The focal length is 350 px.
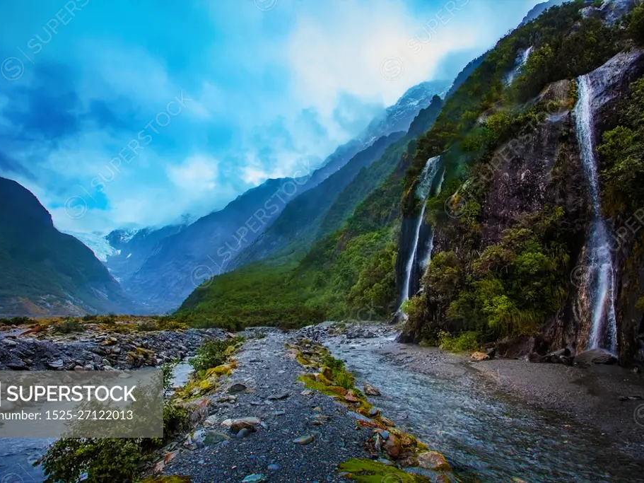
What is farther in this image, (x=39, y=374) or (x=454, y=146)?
(x=454, y=146)

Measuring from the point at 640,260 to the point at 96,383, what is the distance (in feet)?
72.0

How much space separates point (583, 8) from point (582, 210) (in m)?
27.0

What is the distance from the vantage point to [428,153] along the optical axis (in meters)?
35.1

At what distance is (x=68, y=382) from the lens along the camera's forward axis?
49.0 feet

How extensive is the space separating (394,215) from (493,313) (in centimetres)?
5562

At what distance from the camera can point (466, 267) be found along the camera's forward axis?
70.7 ft

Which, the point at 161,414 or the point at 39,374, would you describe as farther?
the point at 39,374

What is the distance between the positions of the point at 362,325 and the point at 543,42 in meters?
30.1

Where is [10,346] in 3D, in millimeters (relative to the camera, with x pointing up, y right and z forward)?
(-4870, -14355, 16012)

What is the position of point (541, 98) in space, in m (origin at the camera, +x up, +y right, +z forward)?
(9.40, 14.45, 23.26)

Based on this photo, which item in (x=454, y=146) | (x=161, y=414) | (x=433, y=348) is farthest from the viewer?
(x=454, y=146)

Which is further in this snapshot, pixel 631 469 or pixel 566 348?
pixel 566 348

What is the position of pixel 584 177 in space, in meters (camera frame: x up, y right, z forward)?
(3.29, 13.64, 18.32)

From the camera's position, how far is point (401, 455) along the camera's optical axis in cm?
601

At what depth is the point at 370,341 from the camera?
27.2 meters

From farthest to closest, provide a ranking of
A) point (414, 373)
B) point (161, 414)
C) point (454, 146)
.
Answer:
point (454, 146)
point (414, 373)
point (161, 414)

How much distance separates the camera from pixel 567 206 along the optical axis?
18.3 m

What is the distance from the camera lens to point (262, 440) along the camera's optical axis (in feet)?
20.3

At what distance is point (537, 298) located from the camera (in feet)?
56.8

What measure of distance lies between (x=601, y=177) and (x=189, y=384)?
20.8m

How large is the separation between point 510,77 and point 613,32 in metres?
11.1

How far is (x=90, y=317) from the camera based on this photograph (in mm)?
52643
